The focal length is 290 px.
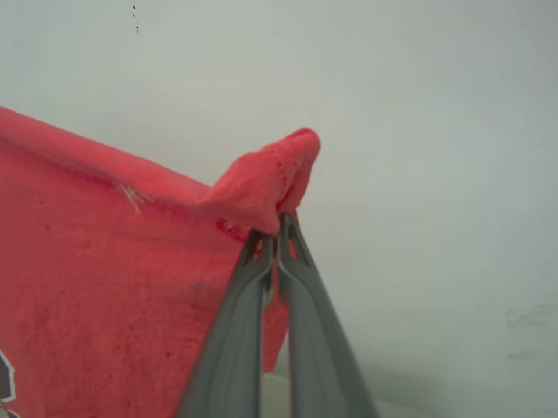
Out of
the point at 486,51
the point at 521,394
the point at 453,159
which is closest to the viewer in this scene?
the point at 486,51

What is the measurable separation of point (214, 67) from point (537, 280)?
58.9cm

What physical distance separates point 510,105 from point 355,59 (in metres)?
0.201

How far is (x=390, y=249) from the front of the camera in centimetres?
46.7

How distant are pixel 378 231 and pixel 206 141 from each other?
0.312 meters

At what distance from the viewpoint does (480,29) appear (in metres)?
0.330

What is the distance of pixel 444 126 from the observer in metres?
0.376

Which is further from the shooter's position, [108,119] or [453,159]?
[108,119]

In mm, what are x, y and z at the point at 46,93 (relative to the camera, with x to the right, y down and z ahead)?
(-411, -204, 476)

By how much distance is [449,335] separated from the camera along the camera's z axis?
0.517 meters

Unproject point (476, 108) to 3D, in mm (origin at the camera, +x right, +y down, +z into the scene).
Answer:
(251, -128, 360)

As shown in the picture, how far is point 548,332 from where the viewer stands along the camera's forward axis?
0.472m

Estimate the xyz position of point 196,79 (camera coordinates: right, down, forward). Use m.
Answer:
(-0.123, -0.193, 0.418)

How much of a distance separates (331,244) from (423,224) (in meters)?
0.144

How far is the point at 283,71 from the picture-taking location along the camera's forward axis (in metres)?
0.389

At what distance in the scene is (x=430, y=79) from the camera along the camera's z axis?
358 millimetres

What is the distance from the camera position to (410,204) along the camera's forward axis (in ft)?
1.410

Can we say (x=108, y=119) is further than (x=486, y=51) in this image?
Yes

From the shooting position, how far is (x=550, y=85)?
0.333 m

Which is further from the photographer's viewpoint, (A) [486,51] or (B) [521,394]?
(B) [521,394]

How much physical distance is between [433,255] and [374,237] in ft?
0.313

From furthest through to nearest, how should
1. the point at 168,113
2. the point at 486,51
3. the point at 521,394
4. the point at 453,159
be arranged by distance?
1. the point at 521,394
2. the point at 168,113
3. the point at 453,159
4. the point at 486,51

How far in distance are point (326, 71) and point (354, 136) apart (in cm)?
9.5
